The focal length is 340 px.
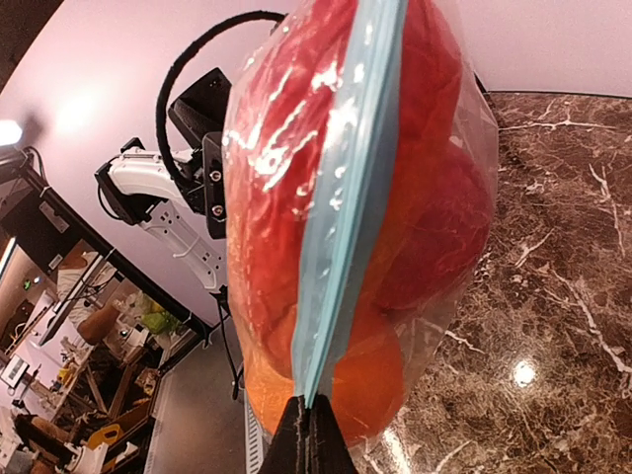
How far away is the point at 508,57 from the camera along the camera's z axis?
1.908 feet

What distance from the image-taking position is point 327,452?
0.209 feet

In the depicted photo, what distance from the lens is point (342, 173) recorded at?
2.78 inches

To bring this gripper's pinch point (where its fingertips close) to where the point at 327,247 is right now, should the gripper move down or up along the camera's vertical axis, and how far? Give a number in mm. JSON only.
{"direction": "up", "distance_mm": 50}

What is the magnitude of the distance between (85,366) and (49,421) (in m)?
0.896

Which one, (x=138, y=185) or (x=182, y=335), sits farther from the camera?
(x=182, y=335)

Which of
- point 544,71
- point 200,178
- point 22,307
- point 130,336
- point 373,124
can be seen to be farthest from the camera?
point 22,307

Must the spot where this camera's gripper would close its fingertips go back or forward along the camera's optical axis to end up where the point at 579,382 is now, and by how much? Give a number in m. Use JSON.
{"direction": "forward", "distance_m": 0.117}

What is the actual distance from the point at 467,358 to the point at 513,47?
63.1cm

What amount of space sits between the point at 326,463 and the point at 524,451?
27.0 cm

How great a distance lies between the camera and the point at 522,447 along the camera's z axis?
0.691 feet

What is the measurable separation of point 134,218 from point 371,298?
521mm

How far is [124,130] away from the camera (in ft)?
2.344

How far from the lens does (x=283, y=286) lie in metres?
0.087

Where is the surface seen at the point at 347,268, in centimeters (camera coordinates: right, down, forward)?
(0.9, 0.7, 7.5)

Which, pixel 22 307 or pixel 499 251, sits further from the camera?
pixel 22 307

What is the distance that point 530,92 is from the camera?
1.889 feet

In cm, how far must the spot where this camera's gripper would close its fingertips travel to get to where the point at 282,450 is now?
3.0

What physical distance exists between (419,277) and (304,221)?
0.035 metres

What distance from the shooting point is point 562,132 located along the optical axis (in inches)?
16.68

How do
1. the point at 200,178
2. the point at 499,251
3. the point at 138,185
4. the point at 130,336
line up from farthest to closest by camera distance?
the point at 130,336
the point at 138,185
the point at 499,251
the point at 200,178

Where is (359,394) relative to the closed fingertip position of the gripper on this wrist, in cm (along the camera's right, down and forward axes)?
(1.6, -0.4, 0.2)

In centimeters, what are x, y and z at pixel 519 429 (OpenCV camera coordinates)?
(18.9, 17.0, 22.6)

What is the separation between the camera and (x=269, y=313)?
0.091 meters

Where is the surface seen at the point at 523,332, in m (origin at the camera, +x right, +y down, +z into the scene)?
(0.224, 0.098, 0.291)

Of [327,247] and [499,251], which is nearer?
[327,247]

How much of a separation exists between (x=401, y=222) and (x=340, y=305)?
2.4 centimetres
